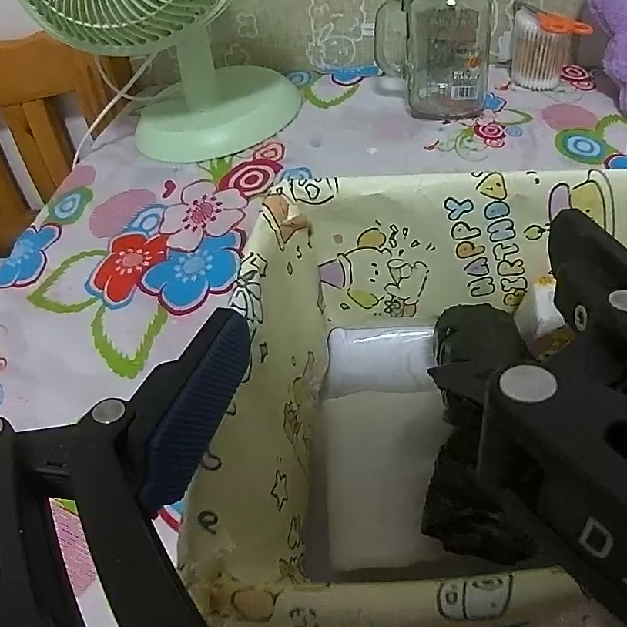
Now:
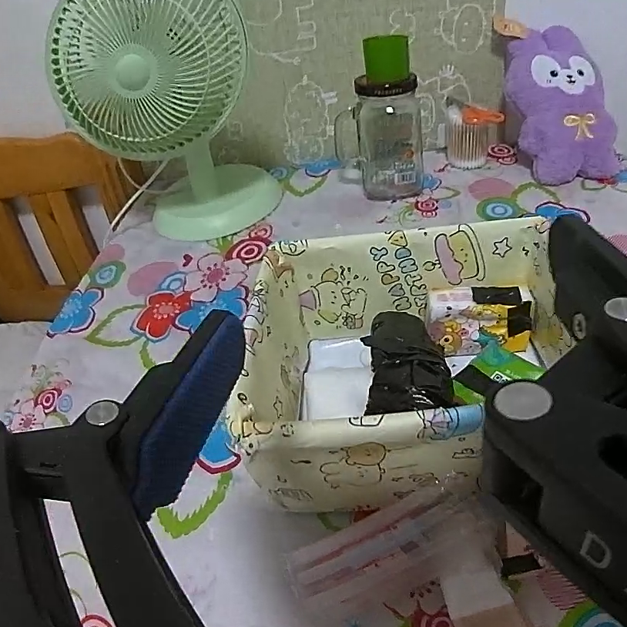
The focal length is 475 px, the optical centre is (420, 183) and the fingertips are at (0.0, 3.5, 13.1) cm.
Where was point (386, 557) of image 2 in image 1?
out of view
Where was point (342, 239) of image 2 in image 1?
[395, 182]
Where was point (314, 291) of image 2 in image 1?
[344, 262]
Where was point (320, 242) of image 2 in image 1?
[358, 184]
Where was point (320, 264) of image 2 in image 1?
[358, 221]
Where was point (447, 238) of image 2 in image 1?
[569, 191]
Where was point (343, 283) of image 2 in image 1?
[392, 252]
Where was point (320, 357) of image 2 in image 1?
[345, 359]
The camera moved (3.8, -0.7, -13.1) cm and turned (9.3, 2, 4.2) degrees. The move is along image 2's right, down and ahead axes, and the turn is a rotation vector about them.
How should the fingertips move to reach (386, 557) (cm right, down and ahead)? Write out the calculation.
Same point in image 1: out of view, so can't triangulate
Estimated depth ≈ 17.6 cm
Right of the camera ≈ -1.7 cm
Down from the camera ≈ 17.9 cm
Offset = (right, down, depth) - fingertips = (-1.7, 17.9, 17.6) - (0.0, 3.5, 13.1) = (-1.7, 14.4, 4.5) cm
Is that point where the fingertips would close? no
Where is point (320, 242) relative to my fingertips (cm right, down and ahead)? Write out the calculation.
Same point in image 1: (358, 184)
Lens distortion: small
With the camera's turn undone = (358, 184) rotated by (-9.3, -2, -4.2) degrees = (343, 267)
Shift in y = 267 - 242 = 25 px
Pixels from centre = 267 - 183 = 84 px
Depth = (focal length * move down - pixels from centre * move ahead) / shift = (475 * (-0.7) - 84 * (-13.1)) / 25 = (-332.5 - (-1100.4)) / 25 = 767.9 / 25 = 30.7 cm
Right of the camera = (x - centre x) * depth / focal length = (320 - 420) * 30.7 / 475 = -6.5 cm
Down from the camera = (y - centre y) * depth / focal length = (242 - 183) * 30.7 / 475 = 3.8 cm
Offset = (right, down, depth) - fingertips = (-6.5, 3.8, 30.7) - (0.0, 3.5, 13.1) = (-6.5, 0.3, 17.6) cm
Is that point where the fingertips would close? no
